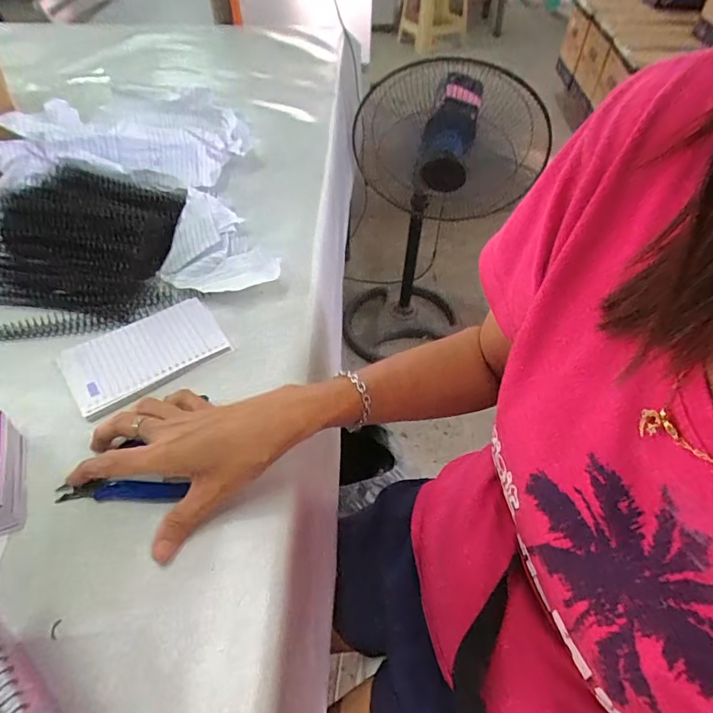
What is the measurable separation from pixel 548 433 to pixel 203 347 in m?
0.31

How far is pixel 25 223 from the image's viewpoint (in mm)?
476

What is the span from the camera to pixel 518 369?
301 millimetres

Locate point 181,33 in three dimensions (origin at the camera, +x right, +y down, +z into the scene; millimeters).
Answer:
(-354, -654, 956)

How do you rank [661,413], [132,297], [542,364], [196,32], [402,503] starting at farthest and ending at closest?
1. [196,32]
2. [402,503]
3. [132,297]
4. [542,364]
5. [661,413]

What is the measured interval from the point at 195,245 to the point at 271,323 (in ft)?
0.41

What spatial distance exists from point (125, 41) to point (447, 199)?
2.526ft

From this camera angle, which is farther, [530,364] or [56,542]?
[56,542]

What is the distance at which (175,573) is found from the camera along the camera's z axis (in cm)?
31.7

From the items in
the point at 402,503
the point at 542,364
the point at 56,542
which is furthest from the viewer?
the point at 402,503

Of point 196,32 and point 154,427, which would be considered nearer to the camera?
point 154,427

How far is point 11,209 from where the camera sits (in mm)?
481

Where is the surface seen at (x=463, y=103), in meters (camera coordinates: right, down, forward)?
(0.210, -0.497, 0.928)

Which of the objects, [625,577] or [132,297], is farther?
[132,297]

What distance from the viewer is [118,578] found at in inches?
12.45

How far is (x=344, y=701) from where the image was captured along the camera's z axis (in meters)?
0.46

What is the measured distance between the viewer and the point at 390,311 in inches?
58.56

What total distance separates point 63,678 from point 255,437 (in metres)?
0.17

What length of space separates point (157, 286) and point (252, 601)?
32.8 cm

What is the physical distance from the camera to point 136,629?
0.972ft

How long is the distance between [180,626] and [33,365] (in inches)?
10.89

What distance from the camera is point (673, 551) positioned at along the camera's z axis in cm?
21.6

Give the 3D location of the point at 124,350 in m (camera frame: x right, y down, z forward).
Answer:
(-0.211, -0.005, 0.430)
